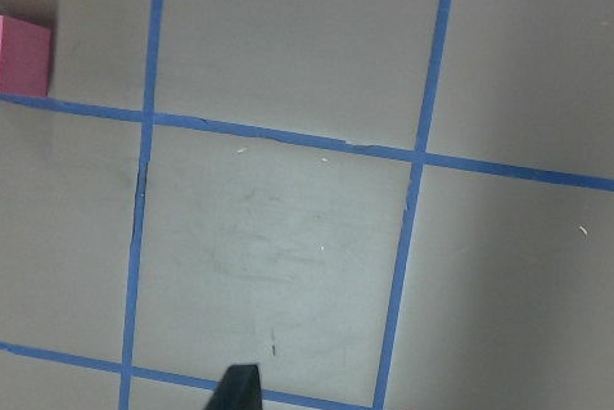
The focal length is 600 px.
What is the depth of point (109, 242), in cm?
54.3
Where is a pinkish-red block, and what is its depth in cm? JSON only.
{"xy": [10, 45], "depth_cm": 47.3}
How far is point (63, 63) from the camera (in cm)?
52.1
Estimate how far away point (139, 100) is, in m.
0.52
